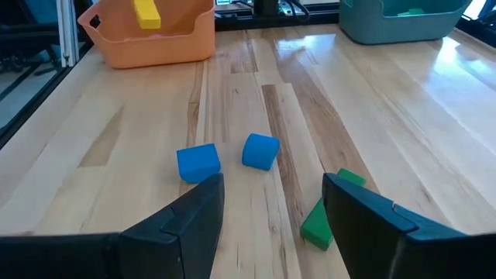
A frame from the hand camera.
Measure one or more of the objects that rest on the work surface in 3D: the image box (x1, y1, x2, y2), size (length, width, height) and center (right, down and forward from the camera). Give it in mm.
1. blue cube: [242, 133, 280, 170]; [32, 31, 20]; [13, 13, 259] mm

